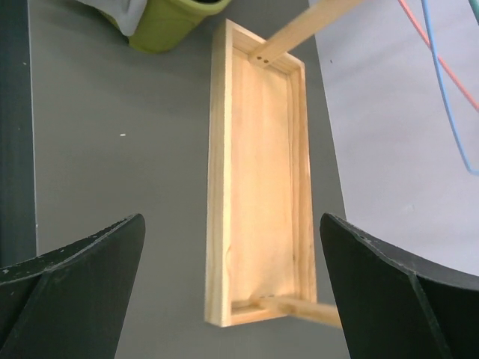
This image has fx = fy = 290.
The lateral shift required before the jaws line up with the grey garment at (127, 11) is 14.4 centimetres left.
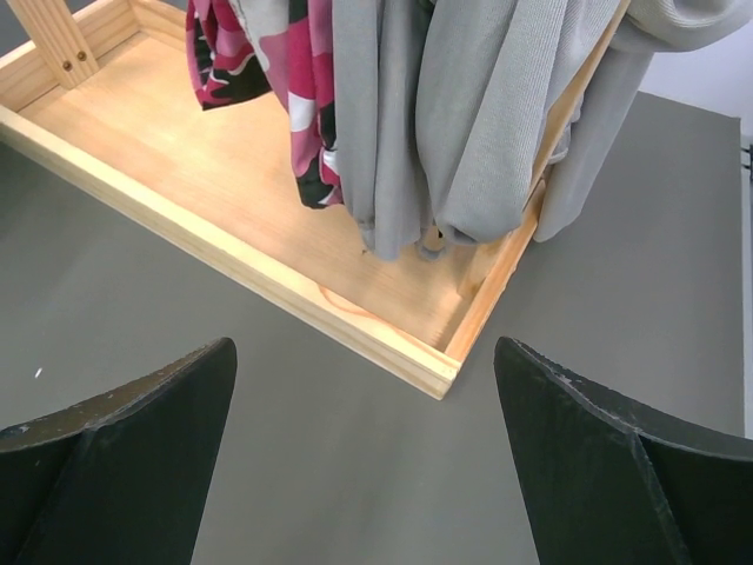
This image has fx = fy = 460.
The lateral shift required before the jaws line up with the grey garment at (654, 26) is 13.7 centimetres right.
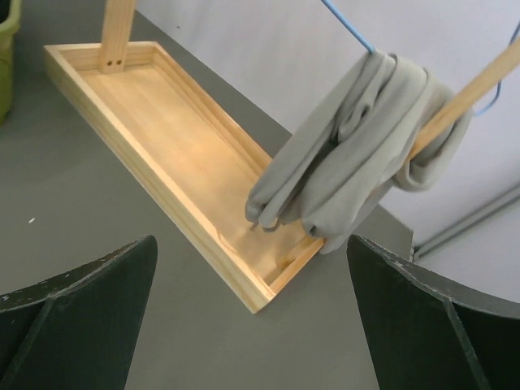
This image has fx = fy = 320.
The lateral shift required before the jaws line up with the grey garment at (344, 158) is 9.5 centimetres right.
